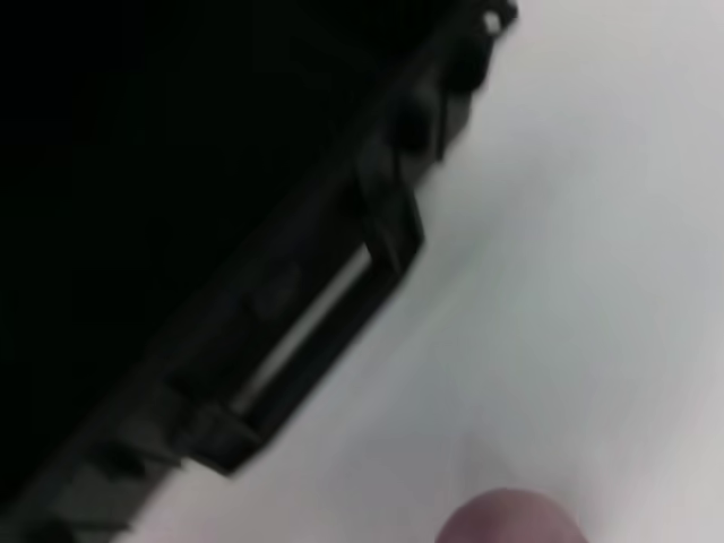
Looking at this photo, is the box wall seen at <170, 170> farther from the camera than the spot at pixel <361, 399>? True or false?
true
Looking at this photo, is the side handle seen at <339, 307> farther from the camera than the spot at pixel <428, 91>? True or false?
true
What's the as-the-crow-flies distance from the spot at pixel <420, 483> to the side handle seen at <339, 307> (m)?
0.071 m
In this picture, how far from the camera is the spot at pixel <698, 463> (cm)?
25.4 cm
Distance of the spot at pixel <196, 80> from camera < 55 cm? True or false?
true
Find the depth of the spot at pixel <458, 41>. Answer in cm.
21.4 cm
